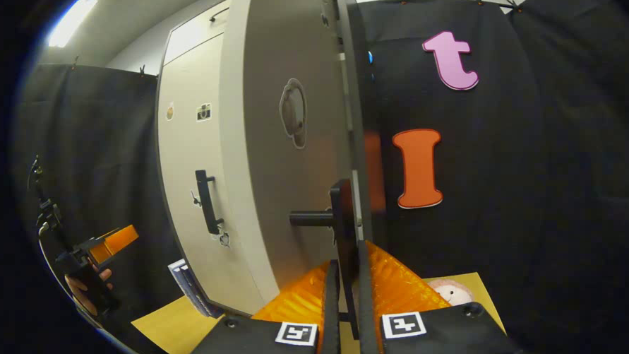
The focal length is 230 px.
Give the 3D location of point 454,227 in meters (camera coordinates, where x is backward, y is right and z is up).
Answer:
(-0.635, 0.458, -0.200)

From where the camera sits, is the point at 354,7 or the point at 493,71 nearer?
the point at 354,7

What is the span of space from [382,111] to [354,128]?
16.48 inches

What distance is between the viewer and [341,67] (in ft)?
0.991

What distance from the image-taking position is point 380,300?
8.3cm

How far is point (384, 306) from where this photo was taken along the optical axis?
78 millimetres

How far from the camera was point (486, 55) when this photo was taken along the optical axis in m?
0.497

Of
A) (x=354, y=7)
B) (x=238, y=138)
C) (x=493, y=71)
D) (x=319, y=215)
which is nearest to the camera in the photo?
(x=238, y=138)

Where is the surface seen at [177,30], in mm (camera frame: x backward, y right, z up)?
(-395, -390, 423)

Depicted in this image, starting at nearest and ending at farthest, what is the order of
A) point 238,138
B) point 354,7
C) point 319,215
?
point 238,138 → point 319,215 → point 354,7

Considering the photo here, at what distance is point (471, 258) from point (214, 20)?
3.630 feet

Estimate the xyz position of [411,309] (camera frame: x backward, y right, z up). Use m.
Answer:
(-0.072, 0.037, -0.063)

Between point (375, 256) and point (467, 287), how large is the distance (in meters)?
0.602

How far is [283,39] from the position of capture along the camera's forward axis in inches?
5.31

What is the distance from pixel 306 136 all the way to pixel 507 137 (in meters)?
0.729

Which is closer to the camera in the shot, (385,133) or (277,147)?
(277,147)

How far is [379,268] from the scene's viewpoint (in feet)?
0.372

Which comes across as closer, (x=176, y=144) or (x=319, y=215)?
(x=319, y=215)

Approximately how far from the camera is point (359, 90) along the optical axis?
30.3 cm

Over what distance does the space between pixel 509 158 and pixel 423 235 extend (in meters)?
0.419

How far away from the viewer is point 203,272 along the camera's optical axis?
464 mm

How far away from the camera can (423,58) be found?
0.582 m

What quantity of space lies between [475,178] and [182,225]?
32.88 inches
